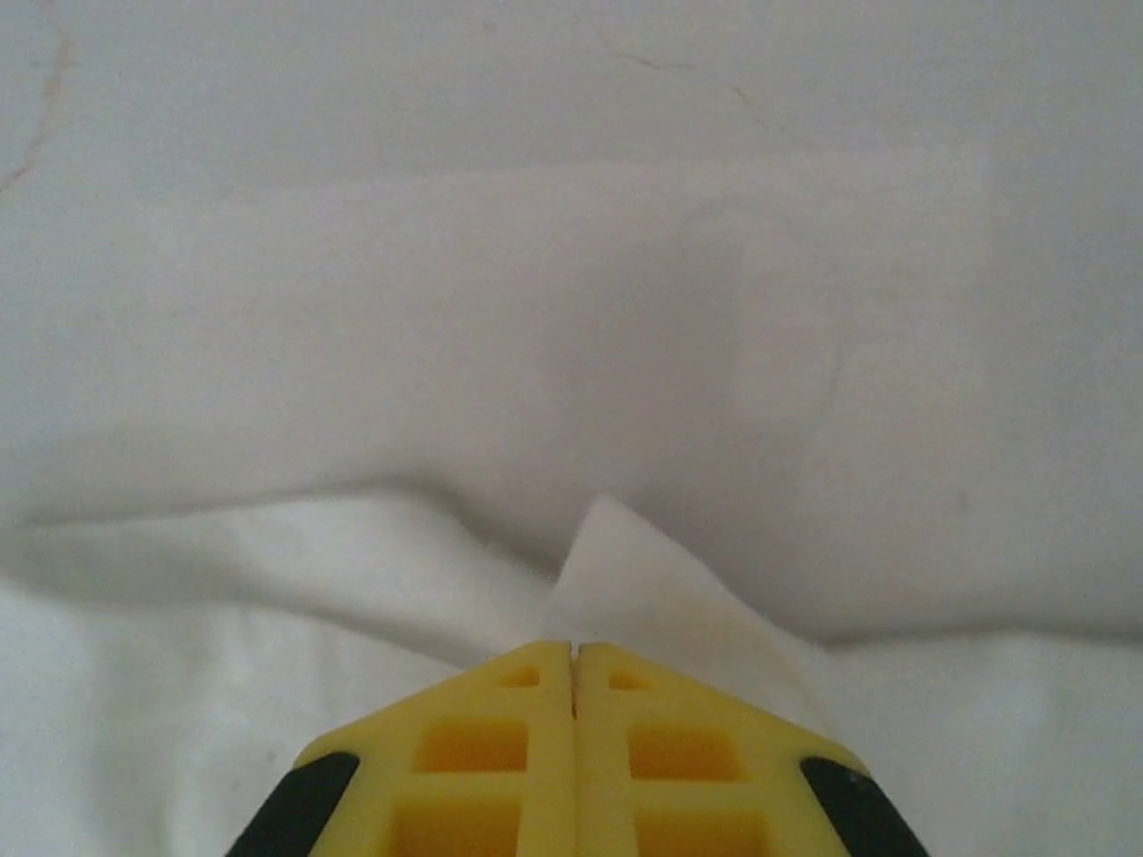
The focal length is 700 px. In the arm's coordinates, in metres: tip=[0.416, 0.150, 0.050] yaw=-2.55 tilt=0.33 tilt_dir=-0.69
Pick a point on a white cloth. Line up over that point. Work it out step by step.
White cloth: pixel (181, 650)
Going straight down, the gripper lands at: (589, 621)
Error right in the image ≈ -0.078 m
Error up in the image ≈ -0.014 m
Image right, in the arm's axes = (cos(yaw), sin(yaw)) = (cos(-2.55), sin(-2.55)) = (-0.830, -0.558)
Image up, in the arm's axes = (-sin(yaw), cos(yaw)) = (0.558, -0.830)
Move = error right × image right + error up × image up = -0.078 × (-0.830, -0.558) + (-0.014) × (0.558, -0.830) = (0.057, 0.055) m
Goal = tip + move = (0.416, 0.150) + (0.057, 0.055) = (0.473, 0.205) m
Length of the move = √(0.057² + 0.055²) = 0.079 m
Lined up before moving (within 0.02 m)? 0.079 ≥ 0.02, so no
